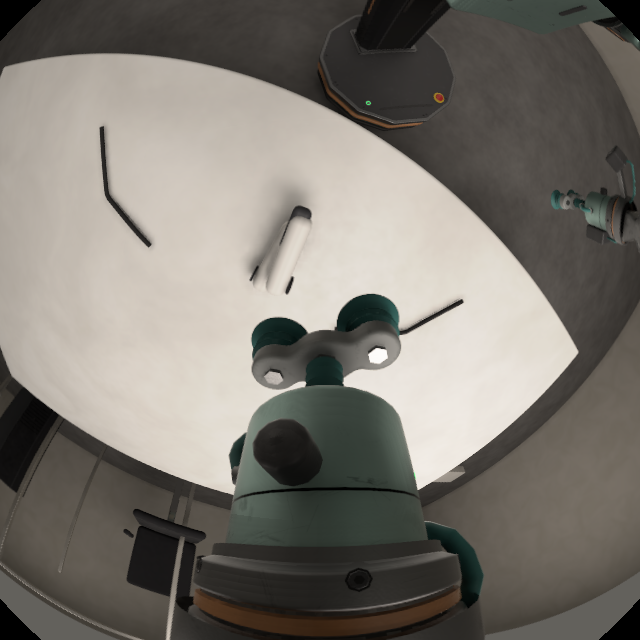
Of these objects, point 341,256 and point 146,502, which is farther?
point 146,502

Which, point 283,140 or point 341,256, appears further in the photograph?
point 341,256

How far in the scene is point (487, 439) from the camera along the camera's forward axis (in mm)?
1038

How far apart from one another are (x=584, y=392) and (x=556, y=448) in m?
0.905

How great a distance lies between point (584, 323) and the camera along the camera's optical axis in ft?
5.355

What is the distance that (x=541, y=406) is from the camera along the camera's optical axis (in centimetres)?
229.7

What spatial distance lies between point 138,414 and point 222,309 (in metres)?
0.697

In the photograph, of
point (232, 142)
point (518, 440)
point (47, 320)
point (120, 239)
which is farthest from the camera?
point (518, 440)

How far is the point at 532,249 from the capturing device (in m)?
1.260

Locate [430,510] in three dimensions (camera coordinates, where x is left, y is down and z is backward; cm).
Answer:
(-213.0, 367.3, -364.6)

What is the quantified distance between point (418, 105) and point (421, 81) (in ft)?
0.394

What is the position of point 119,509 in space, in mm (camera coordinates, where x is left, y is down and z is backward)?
(3167, 2994, -2335)

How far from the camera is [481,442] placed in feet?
3.430

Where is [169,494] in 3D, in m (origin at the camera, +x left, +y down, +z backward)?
(2.549, 2.955, -3.089)

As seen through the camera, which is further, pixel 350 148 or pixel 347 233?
pixel 347 233

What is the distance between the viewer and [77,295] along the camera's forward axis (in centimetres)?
53.6

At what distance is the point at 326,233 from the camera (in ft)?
1.668

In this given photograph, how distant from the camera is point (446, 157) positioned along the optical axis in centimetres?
100.9

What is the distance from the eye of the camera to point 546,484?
6.777 ft

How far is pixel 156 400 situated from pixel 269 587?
98.2cm

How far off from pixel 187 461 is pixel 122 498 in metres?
3.662

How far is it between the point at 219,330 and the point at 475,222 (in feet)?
2.250

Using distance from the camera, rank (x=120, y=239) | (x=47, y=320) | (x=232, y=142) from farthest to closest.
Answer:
(x=47, y=320) > (x=120, y=239) > (x=232, y=142)
